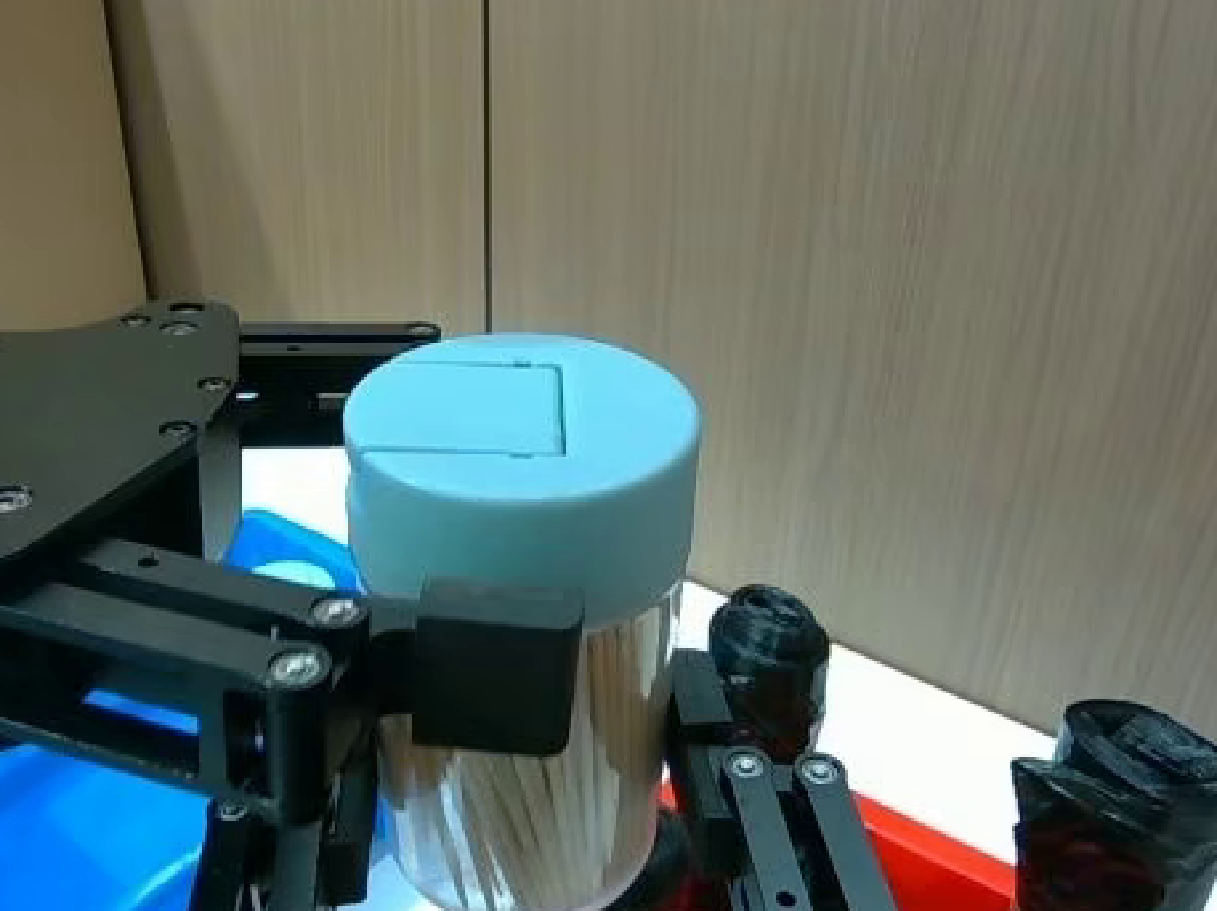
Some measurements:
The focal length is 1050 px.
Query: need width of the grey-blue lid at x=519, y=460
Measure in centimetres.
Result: Edge to edge, the grey-blue lid at x=519, y=460 spans 4.2 cm.
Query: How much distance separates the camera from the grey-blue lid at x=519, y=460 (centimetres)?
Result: The estimated depth of the grey-blue lid at x=519, y=460 from the camera is 12.2 cm.
